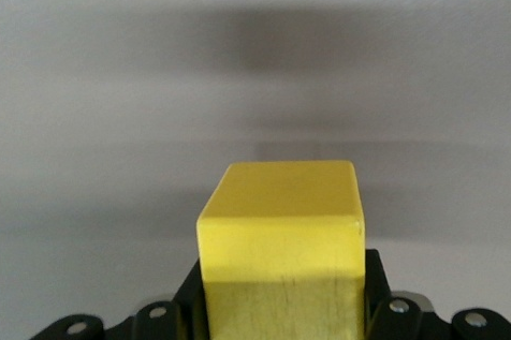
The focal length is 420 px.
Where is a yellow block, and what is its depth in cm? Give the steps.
Location: (282, 223)
Edge pixels: (200, 258), (363, 258)
Size in pixels = 363 − 200 = 163 px
Physical size ≈ 4.9 cm
Depth = focal length × physical size / size in pixels = 420 × 4.9 / 163 = 12.6 cm
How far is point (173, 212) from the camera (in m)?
0.218
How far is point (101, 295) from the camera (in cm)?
23.4
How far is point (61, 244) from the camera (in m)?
0.226
